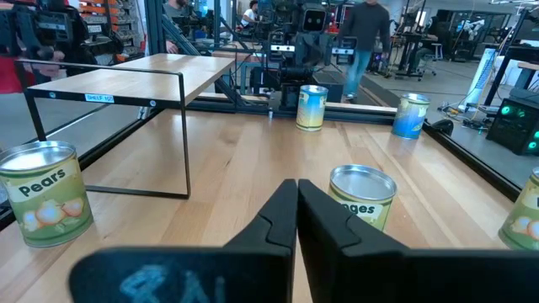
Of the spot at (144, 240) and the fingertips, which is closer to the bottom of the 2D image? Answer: the spot at (144, 240)
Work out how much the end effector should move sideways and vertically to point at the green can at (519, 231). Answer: 30.3 cm to the right, then 15.8 cm down
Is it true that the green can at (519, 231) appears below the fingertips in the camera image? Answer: yes
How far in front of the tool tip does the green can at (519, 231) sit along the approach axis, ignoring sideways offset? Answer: about 18.6 cm
